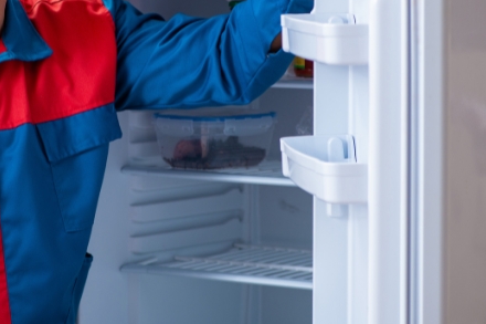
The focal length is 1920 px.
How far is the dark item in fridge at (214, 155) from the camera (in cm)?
251.8
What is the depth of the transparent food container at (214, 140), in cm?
252.5
